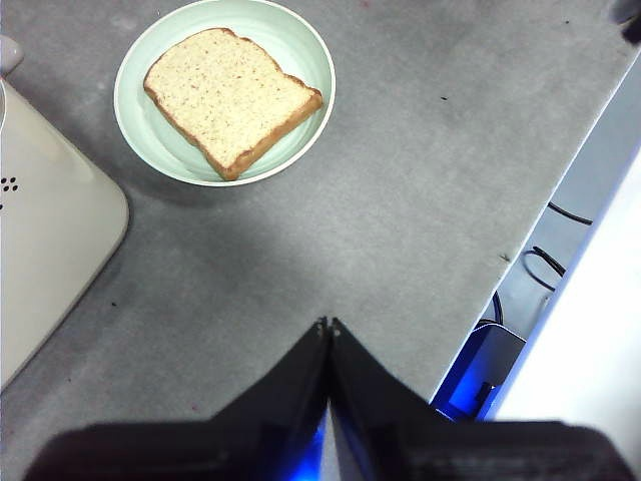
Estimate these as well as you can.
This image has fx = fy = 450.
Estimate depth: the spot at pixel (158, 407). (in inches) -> That's 14.1 in.
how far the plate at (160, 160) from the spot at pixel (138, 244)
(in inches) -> About 2.9 in, straight-line.
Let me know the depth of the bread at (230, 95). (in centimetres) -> 40.8 cm, roughly.
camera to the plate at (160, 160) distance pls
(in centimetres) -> It's 39.4 cm away.
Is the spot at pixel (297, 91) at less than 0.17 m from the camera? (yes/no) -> no
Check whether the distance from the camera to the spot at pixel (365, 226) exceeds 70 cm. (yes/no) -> no
